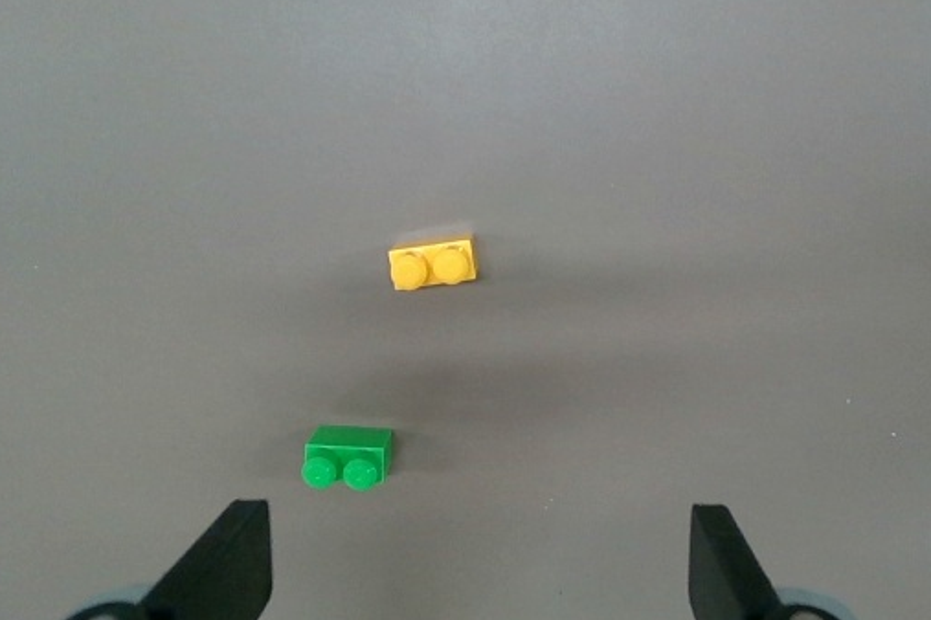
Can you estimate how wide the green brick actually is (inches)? About 2.6 inches.
